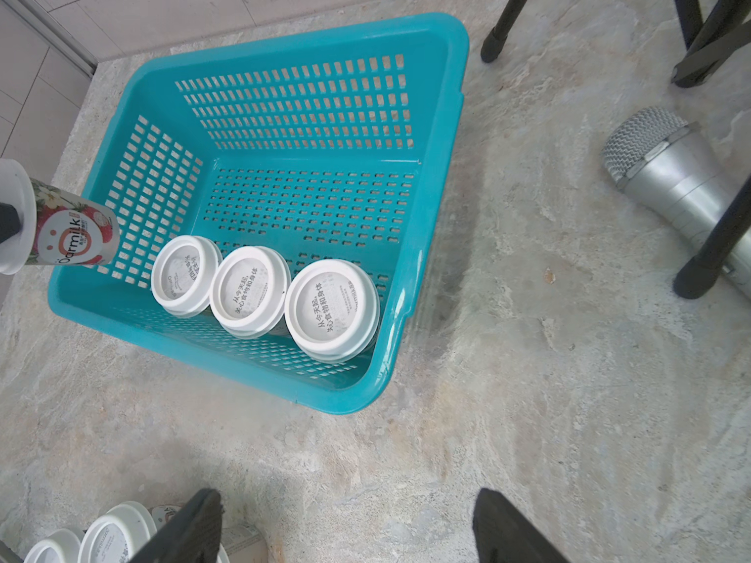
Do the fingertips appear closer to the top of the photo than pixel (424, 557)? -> yes
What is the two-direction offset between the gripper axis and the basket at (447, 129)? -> 61 millimetres right, then 91 millimetres up
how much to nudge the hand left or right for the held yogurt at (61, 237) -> 220 millimetres left
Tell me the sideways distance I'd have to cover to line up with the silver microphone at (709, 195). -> 227 millimetres right
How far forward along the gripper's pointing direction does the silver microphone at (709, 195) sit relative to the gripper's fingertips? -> 159 millimetres
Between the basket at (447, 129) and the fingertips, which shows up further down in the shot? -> the fingertips
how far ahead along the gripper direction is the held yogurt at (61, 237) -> 186 millimetres
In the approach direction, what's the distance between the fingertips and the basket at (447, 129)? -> 175 millimetres
